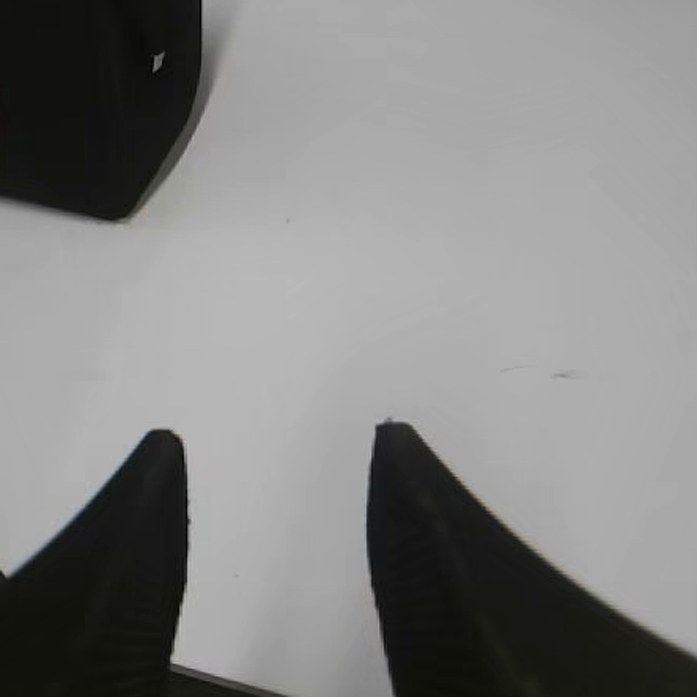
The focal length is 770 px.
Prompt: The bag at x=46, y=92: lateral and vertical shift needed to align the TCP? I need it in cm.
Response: 11.0 to the left, then 2.0 up

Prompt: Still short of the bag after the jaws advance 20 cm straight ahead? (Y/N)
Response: Y

